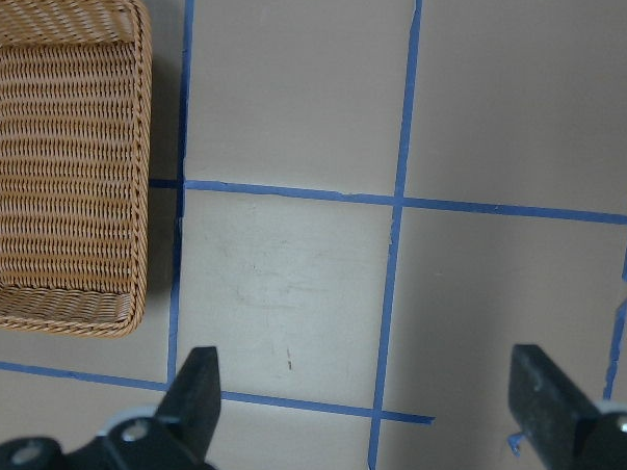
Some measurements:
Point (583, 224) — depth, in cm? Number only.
48.6
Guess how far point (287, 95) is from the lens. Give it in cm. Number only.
51.1
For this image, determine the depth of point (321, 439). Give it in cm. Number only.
54.7
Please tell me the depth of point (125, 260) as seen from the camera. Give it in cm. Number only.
54.2
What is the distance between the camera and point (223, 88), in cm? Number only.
51.9
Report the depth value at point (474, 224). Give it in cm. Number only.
50.0
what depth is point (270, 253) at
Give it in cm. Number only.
53.1
